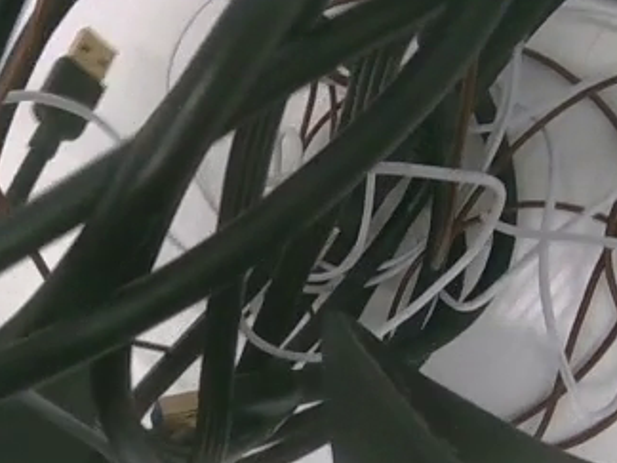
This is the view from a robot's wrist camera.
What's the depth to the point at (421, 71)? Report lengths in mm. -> 107
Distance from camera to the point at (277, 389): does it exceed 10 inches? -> No.
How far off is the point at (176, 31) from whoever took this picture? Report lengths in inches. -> 10.1
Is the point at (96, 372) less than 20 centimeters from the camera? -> Yes.
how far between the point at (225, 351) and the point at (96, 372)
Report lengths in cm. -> 2.4
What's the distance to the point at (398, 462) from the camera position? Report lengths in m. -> 0.081
